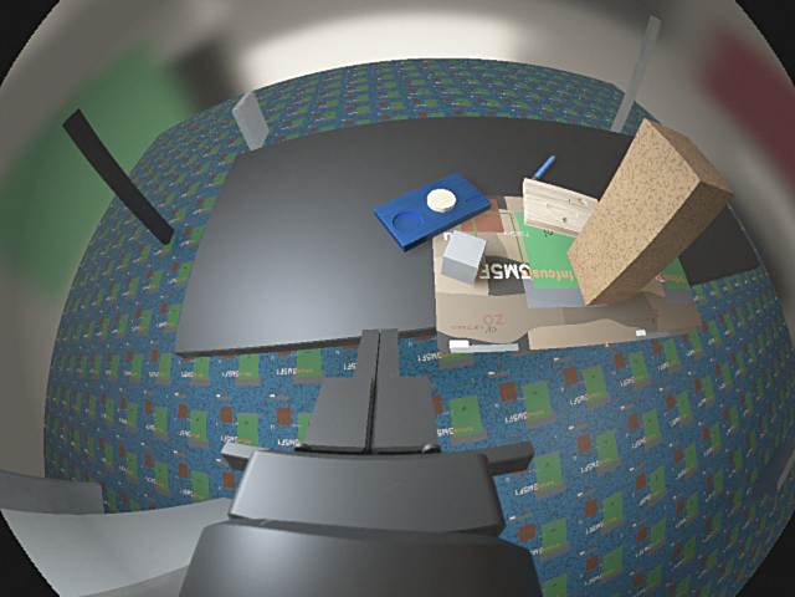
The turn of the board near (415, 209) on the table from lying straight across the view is 31 degrees.
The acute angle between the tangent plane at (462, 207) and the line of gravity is 87 degrees.
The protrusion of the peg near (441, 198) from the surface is 0.3 in.
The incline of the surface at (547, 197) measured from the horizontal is 0 degrees.
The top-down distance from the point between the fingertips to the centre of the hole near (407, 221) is 9.6 in.
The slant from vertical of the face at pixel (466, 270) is 1 degree.
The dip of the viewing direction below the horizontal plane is 63 degrees.
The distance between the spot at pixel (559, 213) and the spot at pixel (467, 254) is 8.6 in.
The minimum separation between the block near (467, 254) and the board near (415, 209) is 1.3 in.
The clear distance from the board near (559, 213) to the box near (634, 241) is 0.4 in.
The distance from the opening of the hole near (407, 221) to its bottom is 0.3 in.
